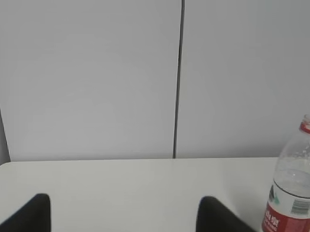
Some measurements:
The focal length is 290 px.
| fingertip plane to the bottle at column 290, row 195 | 22.2cm |
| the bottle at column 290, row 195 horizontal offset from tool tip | right: 21.3cm |
